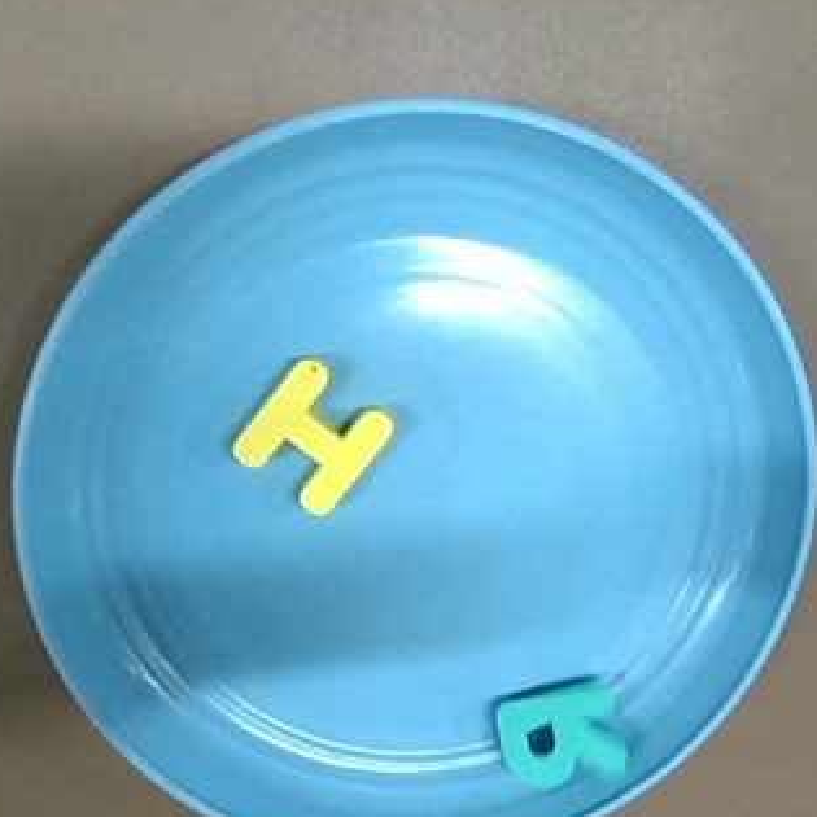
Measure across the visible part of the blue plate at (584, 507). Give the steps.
Actual size ≈ 19.4 cm
Edge pixels: (16, 482), (815, 482)
Apparent size = 815 − 16 = 799 px
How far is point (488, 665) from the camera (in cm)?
28.3
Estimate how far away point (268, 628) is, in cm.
26.8
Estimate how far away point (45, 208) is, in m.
0.23
